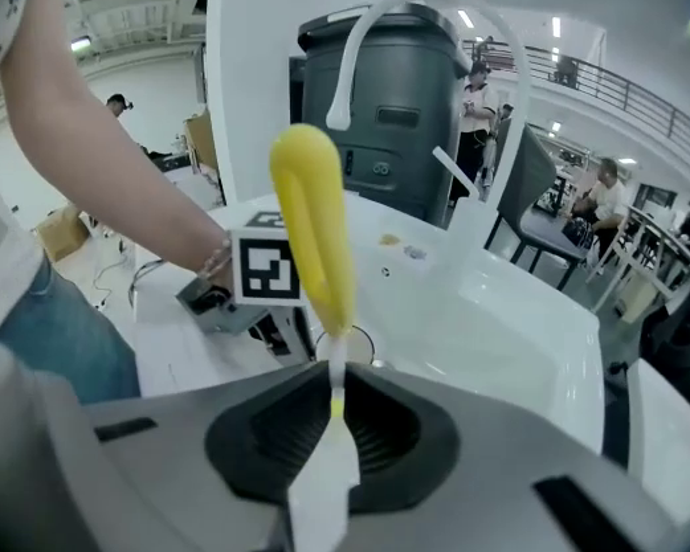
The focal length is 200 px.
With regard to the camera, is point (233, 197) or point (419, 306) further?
point (233, 197)

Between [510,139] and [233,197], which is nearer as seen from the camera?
[510,139]

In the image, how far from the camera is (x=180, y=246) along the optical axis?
0.168 m

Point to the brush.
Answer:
(314, 228)

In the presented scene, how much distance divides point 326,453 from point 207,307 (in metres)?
0.253

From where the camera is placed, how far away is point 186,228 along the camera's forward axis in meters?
0.164

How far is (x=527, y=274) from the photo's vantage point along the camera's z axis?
0.841ft

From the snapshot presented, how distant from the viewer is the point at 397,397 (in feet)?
0.227

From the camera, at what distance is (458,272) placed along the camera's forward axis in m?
0.268

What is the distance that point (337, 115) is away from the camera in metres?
0.195

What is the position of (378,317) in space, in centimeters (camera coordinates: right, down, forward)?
(6.5, 8.1, 38.5)

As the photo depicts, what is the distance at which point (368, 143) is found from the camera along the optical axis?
1.790 feet

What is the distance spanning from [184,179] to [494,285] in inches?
42.46

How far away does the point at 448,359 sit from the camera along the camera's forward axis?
0.980 feet

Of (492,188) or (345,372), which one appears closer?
(345,372)

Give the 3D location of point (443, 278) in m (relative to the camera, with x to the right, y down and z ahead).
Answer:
(0.146, 0.005, 0.281)

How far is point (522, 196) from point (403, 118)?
1.699 feet

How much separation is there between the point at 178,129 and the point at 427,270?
94.05 inches
